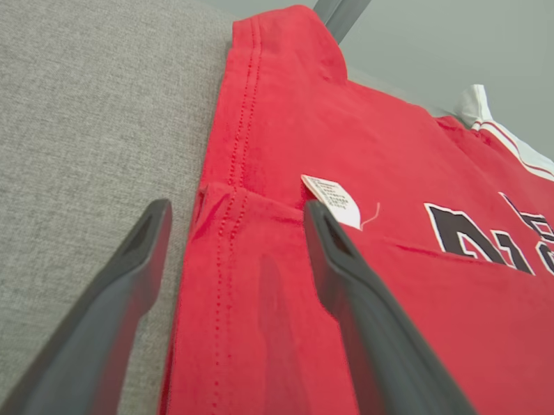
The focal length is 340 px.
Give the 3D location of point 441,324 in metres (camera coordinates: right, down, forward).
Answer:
(0.073, 0.052, 0.164)

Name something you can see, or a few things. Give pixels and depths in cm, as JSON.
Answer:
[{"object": "red cloth", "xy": [462, 329], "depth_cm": 16.8}]

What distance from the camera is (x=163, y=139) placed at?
0.487 feet

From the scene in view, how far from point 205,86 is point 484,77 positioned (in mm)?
650

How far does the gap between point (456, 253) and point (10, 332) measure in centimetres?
20.7

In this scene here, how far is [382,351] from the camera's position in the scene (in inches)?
2.63

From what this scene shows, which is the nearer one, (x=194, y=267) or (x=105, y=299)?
(x=105, y=299)

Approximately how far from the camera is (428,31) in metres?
0.579

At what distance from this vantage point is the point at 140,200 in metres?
0.127

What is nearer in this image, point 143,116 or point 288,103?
point 143,116

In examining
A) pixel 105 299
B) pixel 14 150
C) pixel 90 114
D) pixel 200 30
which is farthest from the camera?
pixel 200 30

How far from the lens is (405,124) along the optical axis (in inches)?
10.48

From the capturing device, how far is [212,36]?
0.219m

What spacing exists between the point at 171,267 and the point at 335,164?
11.1 centimetres

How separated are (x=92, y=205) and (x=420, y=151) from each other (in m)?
0.219

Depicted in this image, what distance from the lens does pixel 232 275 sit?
0.121m

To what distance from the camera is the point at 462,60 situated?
625 millimetres

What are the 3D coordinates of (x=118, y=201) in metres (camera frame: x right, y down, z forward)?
(-0.060, -0.002, 0.123)
